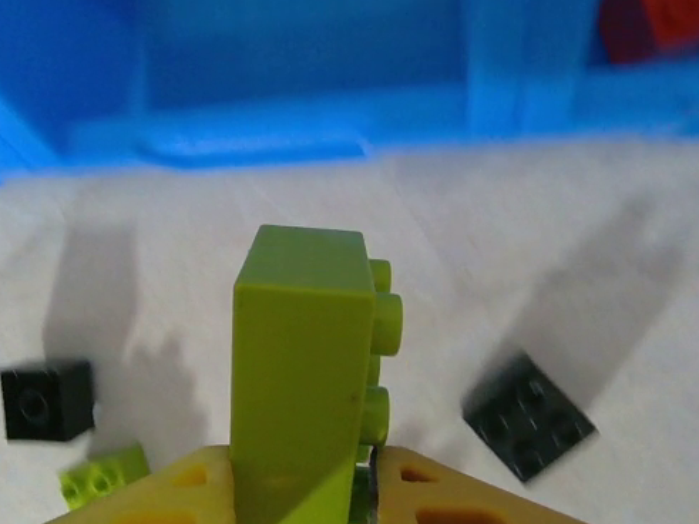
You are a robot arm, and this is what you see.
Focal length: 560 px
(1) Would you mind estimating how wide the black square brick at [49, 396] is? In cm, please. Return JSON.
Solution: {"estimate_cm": 3.7}
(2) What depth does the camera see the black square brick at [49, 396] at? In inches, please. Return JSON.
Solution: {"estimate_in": 9.1}
